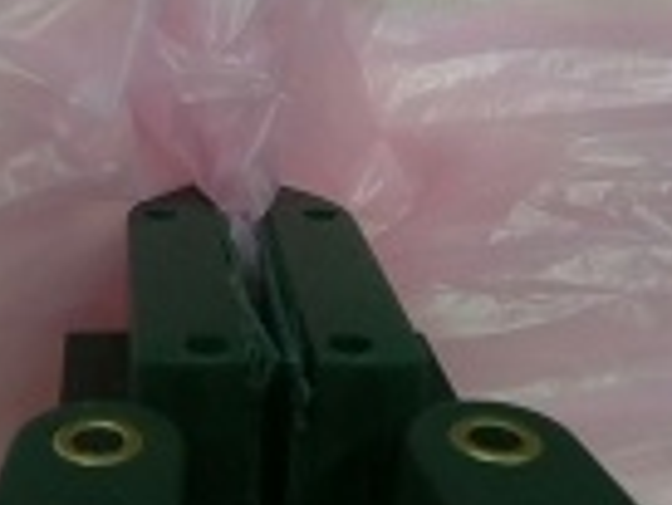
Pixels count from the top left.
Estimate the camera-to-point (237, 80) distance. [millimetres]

About 120 millimetres

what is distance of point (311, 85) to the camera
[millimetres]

About 124 millimetres

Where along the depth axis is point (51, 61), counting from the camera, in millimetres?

About 124 millimetres

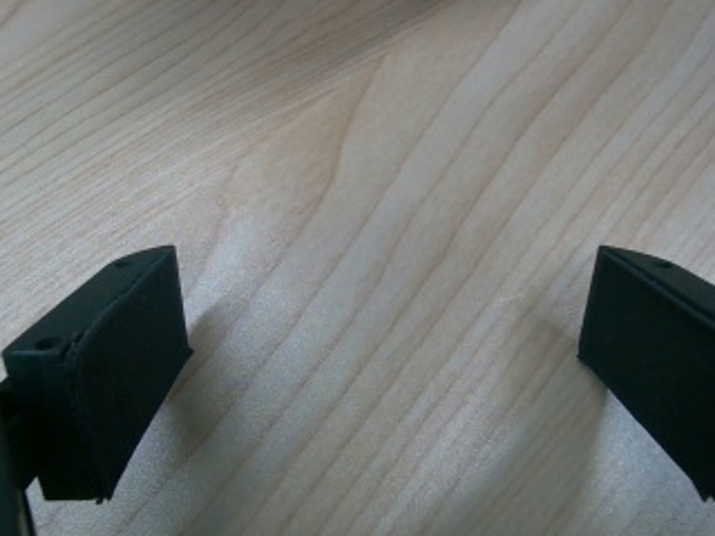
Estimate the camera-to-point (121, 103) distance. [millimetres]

About 128 millimetres

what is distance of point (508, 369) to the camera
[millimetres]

About 100 millimetres

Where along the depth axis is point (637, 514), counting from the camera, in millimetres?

About 89 millimetres

